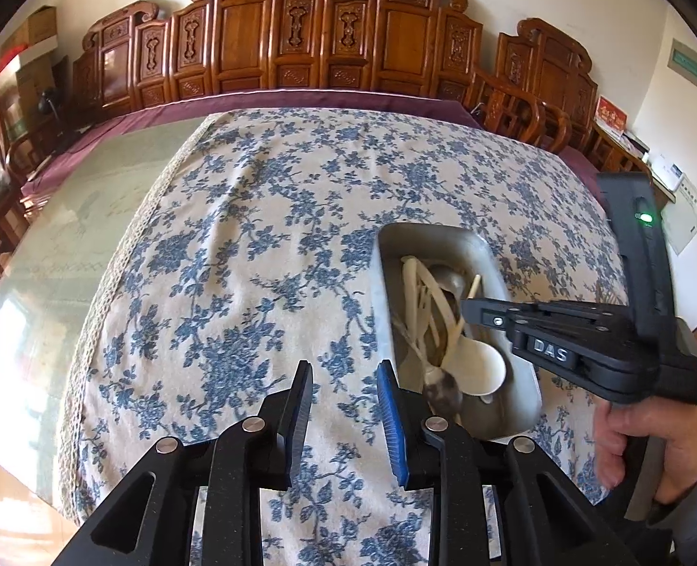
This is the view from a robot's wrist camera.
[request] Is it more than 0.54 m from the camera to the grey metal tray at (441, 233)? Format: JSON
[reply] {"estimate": false}
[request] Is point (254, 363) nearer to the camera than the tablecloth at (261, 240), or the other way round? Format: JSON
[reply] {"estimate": "point (254, 363)"}
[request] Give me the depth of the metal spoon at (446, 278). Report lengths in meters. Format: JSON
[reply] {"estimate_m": 0.312}
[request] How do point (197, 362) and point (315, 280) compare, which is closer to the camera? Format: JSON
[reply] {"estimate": "point (197, 362)"}
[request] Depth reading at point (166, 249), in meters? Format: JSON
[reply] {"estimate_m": 0.306}
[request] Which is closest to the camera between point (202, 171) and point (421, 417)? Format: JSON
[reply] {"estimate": "point (421, 417)"}
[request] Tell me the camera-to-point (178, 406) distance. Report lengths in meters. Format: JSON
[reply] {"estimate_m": 0.204}
